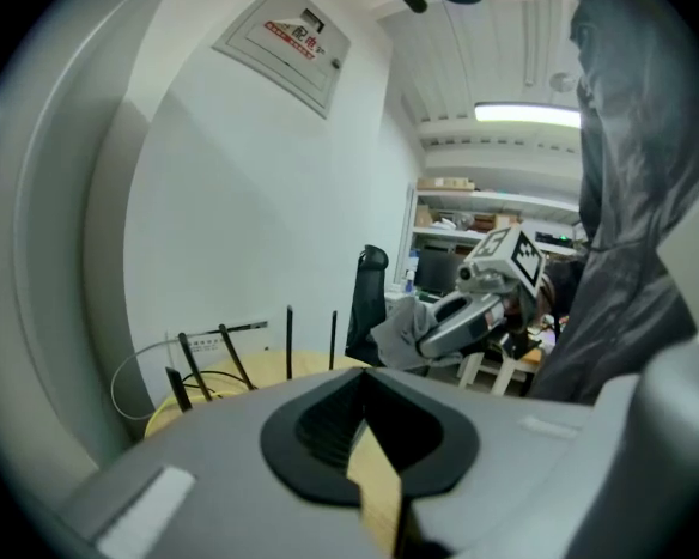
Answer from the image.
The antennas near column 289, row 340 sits 34 cm from the camera.
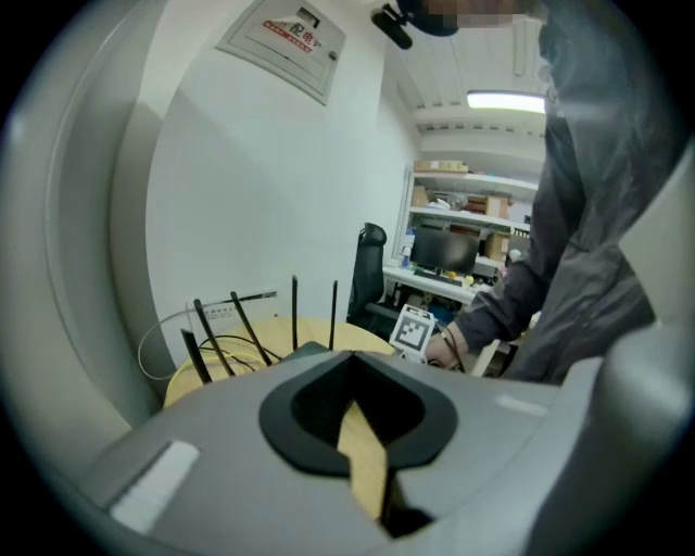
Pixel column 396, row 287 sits 167 cm from the camera.
